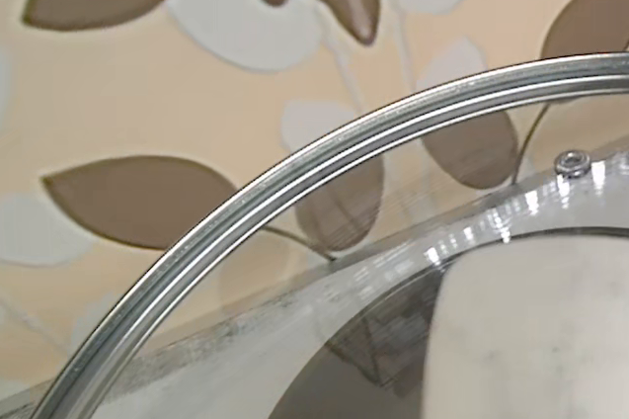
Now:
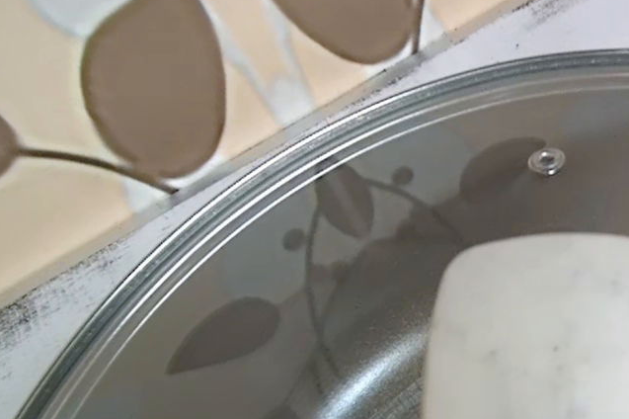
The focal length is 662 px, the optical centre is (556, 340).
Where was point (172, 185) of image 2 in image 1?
[333, 255]
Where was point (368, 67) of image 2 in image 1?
[479, 191]
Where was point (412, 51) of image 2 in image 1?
[511, 183]
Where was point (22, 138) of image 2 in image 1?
hidden
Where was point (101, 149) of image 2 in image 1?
[295, 228]
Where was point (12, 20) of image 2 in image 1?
[267, 147]
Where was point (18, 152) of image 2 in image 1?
hidden
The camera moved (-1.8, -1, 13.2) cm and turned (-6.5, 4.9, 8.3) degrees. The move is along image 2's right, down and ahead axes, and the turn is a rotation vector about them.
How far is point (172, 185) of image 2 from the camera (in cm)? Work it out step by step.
In image 1: (333, 255)
Lens distortion: small, but non-square pixels can throw off triangulation
Estimated depth ≈ 36.9 cm
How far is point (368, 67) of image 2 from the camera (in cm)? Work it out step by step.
In image 1: (479, 191)
Lens distortion: small, but non-square pixels can throw off triangulation
Estimated depth ≈ 39.4 cm
